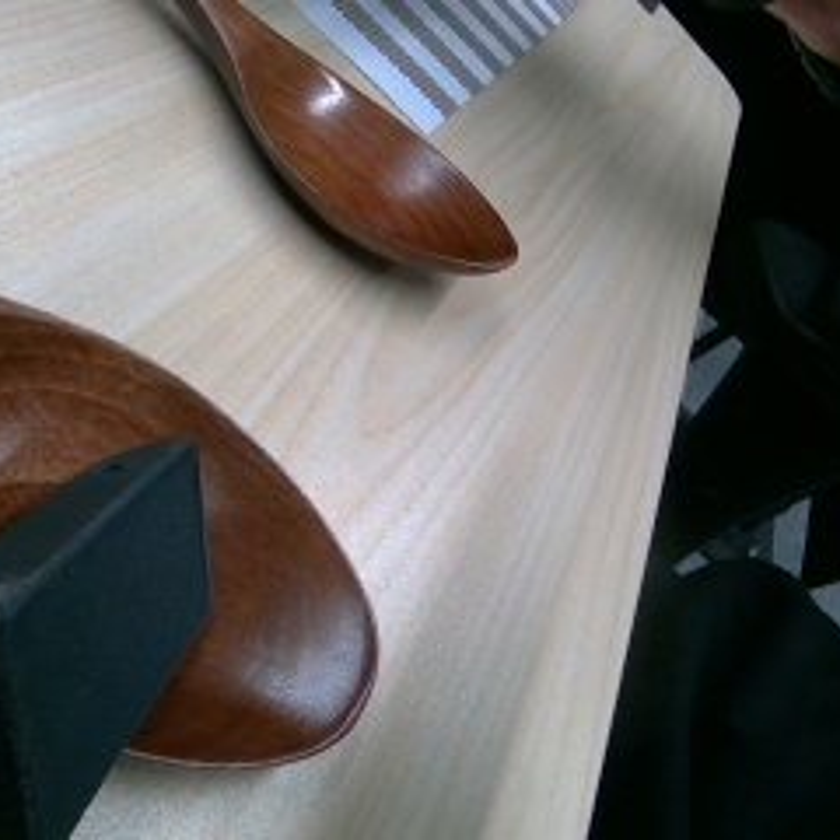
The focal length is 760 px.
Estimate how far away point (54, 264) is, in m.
0.113
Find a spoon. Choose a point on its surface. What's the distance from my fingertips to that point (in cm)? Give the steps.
Where the fingertips would meet: at (544, 470), depth ≈ 11.4 cm
Spoon: at (372, 180), depth ≈ 15.1 cm
Ahead = object depth - fingertip depth = 15.1 - 11.4 = 3.7 cm
Right of the fingertips ≈ -3.1 cm
Down from the fingertips ≈ -5.5 cm
Distance = √(ahead² + right² + down²) = √(3.7² + (-3.1)² + (-5.5)²) = 7.3 cm
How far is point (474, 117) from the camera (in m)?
0.218
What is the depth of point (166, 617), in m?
0.074
